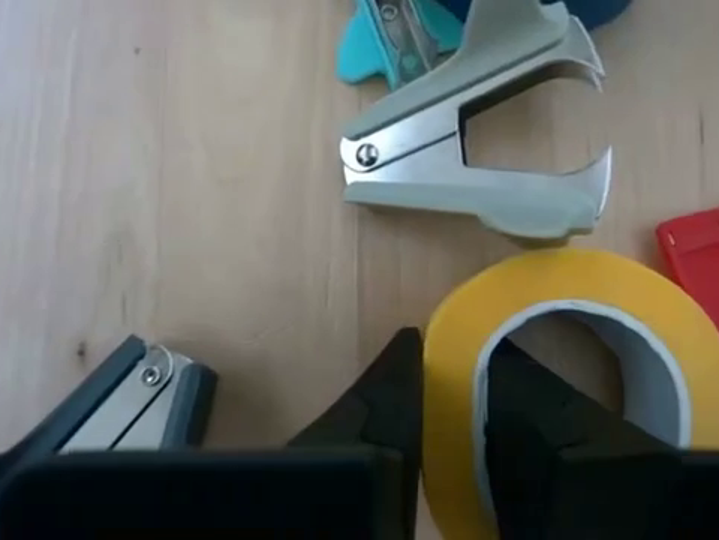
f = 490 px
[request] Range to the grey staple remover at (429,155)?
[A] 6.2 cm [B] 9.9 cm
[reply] B
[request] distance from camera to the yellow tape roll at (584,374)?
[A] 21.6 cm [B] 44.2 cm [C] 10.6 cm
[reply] C
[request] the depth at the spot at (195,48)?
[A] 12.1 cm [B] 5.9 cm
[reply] A
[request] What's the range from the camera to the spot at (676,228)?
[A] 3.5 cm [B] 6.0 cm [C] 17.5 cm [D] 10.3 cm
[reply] D
